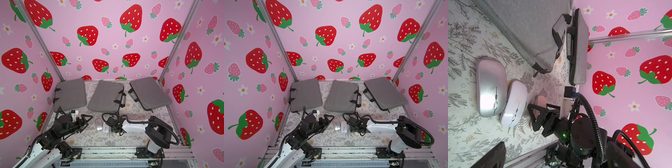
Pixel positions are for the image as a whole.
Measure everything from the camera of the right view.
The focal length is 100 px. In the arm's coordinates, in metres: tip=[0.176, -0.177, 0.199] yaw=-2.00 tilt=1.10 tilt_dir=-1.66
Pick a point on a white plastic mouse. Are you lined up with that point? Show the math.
White plastic mouse: at (513, 103)
Spot straight below the gripper: (465, 108)
Offset right in the image: about 0.084 m
Offset up in the image: about -0.013 m (measured parallel to the ground, though from here the point appears above the landing spot)
Image right, in the arm's axes = (cos(yaw), sin(yaw)) = (cos(-2.00), sin(-2.00)) = (-0.416, -0.909)
Image up, in the arm's axes = (-sin(yaw), cos(yaw)) = (0.909, -0.416)
Move = offset right * image right + offset up * image up = 0.084 * (-0.416, -0.909) + (-0.013) * (0.909, -0.416) = (-0.047, -0.071) m
New position = tip + move = (0.176, -0.177) + (-0.047, -0.071) = (0.129, -0.248) m
Distance to move = sqrt((-0.047)^2 + (-0.071)^2) = 0.085 m
Lined up (within 0.02 m)? 0.085 >= 0.02, so no
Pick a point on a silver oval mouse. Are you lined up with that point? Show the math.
Silver oval mouse: at (491, 87)
Spot straight below the gripper: (465, 108)
Offset right in the image: about 0.036 m
Offset up in the image: about 0.033 m
Image right, in the arm's axes = (cos(yaw), sin(yaw)) = (cos(-2.00), sin(-2.00)) = (-0.416, -0.909)
Image up, in the arm's axes = (-sin(yaw), cos(yaw)) = (0.909, -0.416)
Move = offset right * image right + offset up * image up = 0.036 * (-0.416, -0.909) + 0.033 * (0.909, -0.416) = (0.015, -0.046) m
New position = tip + move = (0.176, -0.177) + (0.015, -0.046) = (0.191, -0.223) m
Distance to move = sqrt(0.015^2 + (-0.046)^2) = 0.048 m
Lined up (within 0.02 m)? 0.048 >= 0.02, so no
